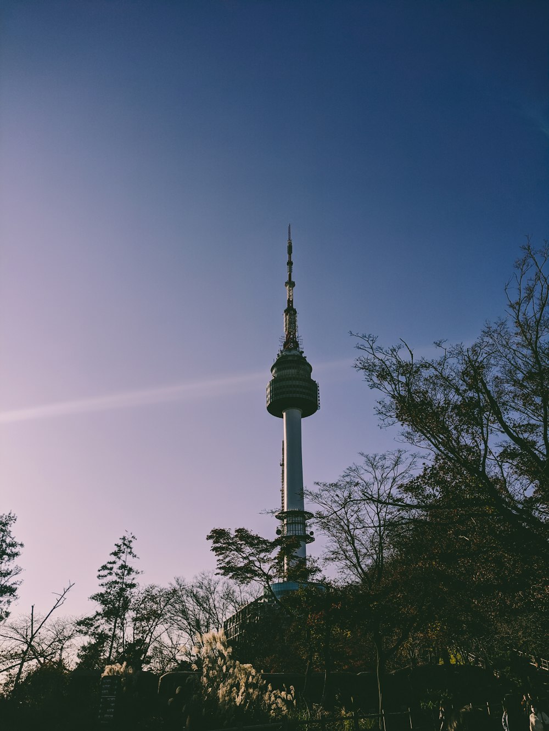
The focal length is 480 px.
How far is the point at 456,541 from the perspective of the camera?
13930 mm

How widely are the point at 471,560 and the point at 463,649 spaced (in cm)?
1470

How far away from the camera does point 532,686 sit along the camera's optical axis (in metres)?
15.2

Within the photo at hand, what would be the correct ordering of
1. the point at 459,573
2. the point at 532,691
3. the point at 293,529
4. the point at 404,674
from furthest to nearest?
the point at 293,529 > the point at 404,674 > the point at 459,573 > the point at 532,691

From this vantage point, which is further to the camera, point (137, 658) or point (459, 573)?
point (137, 658)

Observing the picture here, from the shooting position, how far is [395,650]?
18391 mm

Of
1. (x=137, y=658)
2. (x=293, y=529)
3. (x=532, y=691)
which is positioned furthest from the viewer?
(x=293, y=529)

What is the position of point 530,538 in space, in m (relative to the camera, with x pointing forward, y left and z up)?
(11.08, -5.93, -4.02)

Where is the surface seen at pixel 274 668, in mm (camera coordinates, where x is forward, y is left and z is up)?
(30531, -18, -19401)

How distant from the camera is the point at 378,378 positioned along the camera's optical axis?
13.5m

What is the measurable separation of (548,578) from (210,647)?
363 inches

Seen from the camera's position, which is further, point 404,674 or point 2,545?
point 2,545

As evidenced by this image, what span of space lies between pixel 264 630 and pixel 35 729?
1037 inches

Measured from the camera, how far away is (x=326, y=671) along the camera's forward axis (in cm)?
1883

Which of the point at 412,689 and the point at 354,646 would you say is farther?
the point at 354,646

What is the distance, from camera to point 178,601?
41.2 meters

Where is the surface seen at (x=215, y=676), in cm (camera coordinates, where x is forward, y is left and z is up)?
(1195, 148, -779)

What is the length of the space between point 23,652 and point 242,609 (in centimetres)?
1778

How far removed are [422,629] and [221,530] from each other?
12494 mm

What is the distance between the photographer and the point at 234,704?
10.8m

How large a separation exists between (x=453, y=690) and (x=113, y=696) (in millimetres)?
13500

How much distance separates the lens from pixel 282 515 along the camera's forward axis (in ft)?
228

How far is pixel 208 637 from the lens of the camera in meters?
12.8
